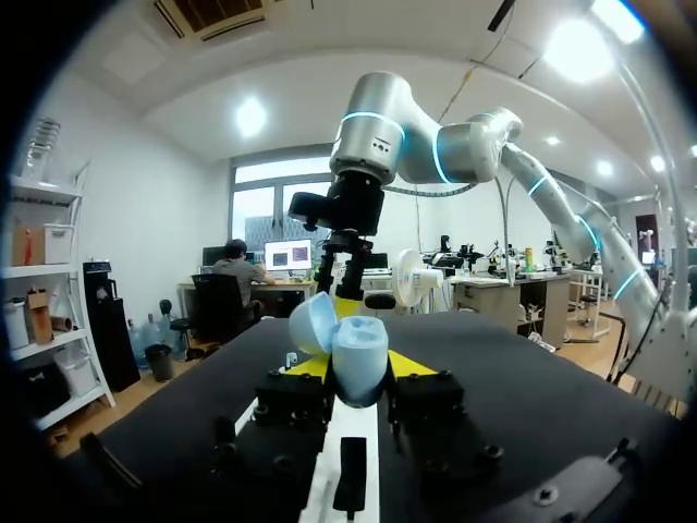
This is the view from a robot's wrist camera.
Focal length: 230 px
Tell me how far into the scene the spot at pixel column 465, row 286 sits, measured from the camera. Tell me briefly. Its depth is about 1.57 m.
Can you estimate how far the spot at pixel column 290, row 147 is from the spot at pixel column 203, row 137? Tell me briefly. Approximately 1.22 m.
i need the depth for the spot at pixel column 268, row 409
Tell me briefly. I'd say 0.07 m.
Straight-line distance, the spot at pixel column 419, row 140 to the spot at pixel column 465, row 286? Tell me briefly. Estimated: 1.49 m.
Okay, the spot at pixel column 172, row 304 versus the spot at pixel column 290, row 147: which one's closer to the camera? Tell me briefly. It looks like the spot at pixel column 172, row 304 is nearer.
